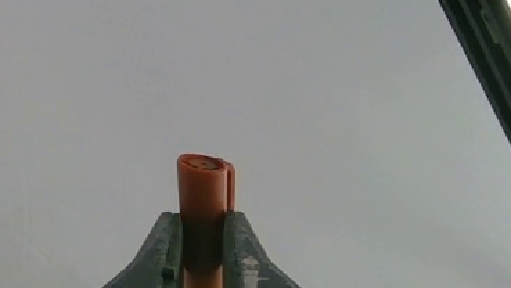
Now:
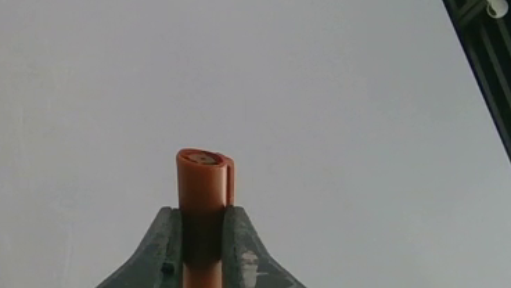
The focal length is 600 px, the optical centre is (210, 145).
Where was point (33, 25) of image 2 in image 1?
out of view
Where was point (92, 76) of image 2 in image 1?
[17, 16]
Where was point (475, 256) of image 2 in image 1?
[432, 144]
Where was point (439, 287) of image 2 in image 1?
[399, 179]
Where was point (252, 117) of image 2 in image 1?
[192, 34]
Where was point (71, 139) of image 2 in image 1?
[7, 85]
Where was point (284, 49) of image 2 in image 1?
out of view
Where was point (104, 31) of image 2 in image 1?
out of view
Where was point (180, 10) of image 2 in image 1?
out of view
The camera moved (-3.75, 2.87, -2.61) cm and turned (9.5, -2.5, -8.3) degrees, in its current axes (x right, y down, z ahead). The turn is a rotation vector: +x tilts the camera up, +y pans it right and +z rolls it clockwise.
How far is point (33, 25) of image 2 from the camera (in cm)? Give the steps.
Match in image 1: out of view, so can't triangulate
Depth ~ 91.7 cm
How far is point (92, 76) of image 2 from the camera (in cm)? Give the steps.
Match in image 1: (17, 16)
Lens distortion: small
With the camera's turn undone = (17, 16) rotated by (-9.5, 2.5, 8.3) degrees = (63, 95)
Parallax in x = 63 - 92 = -29 px
Pixels from centre = 63 - 210 = -147 px
Depth = (focal length * move right - pixels from centre * move ahead) / parallax = (600 * (-3.75) - (-147) * (-2.61)) / (-29) = (-2250 - 383.67) / (-29) = -2633.67 / (-29) = 90.8 cm
